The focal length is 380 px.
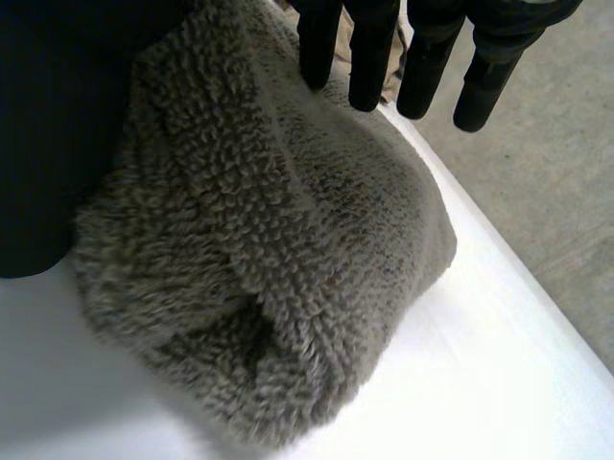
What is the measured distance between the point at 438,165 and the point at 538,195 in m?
0.184

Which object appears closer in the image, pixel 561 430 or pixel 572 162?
pixel 561 430

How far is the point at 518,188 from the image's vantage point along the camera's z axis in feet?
2.317

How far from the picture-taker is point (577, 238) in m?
0.632

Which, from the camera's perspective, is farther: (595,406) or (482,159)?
(482,159)

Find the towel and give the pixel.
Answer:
[289,241]

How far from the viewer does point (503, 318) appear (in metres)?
0.324

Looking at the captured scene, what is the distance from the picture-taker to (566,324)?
22.03 inches

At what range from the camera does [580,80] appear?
668mm

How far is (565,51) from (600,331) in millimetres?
501

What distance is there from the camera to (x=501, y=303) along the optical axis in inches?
13.86

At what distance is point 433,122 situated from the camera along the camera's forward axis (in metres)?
0.851

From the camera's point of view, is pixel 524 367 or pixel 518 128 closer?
pixel 524 367

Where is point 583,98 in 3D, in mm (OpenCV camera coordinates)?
(494, -227, 660)

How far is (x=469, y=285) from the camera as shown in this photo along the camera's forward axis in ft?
1.041

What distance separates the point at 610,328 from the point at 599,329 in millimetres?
15

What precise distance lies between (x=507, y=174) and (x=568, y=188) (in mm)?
105

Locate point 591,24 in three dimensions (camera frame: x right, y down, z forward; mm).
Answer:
(516, -364, 672)
